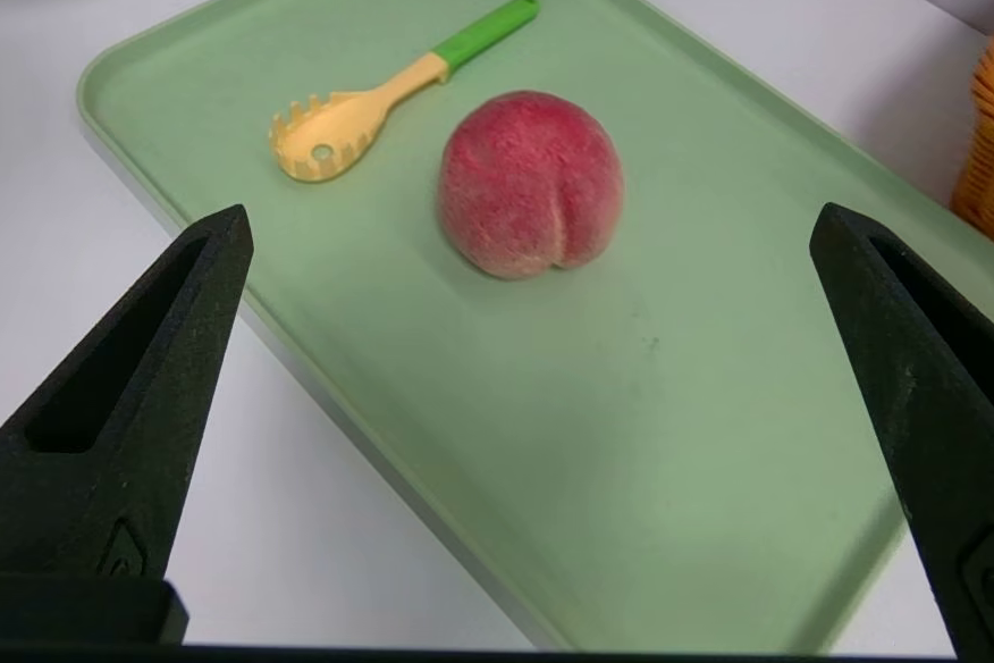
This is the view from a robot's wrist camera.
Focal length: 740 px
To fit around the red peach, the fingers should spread 7.0 cm.
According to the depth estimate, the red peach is 26.0 cm from the camera.
